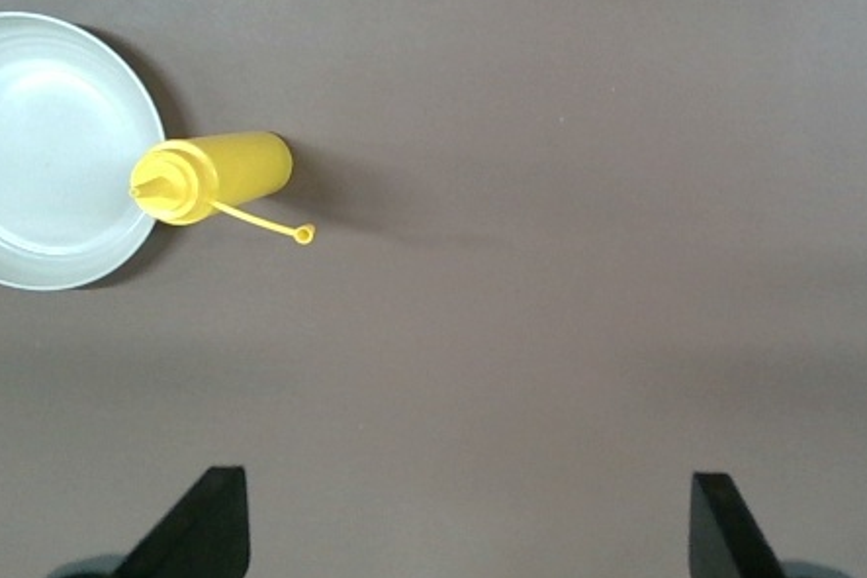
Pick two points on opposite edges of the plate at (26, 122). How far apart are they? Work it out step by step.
Actual span ≈ 19.7 cm
Edges: (29, 14), (29, 289)
Span in the image = 289 - 14 = 275 px
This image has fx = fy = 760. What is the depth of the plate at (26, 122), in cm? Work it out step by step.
Distance = focal length × actual span / span in the image = 760 × 19.7 / 275 = 54.4 cm
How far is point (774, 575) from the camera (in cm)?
11.4
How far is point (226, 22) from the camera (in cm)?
54.0
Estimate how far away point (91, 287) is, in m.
0.575
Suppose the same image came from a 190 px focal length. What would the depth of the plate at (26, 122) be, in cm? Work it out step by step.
Distance = focal length × actual span / span in the image = 190 × 19.7 / 275 = 13.6 cm
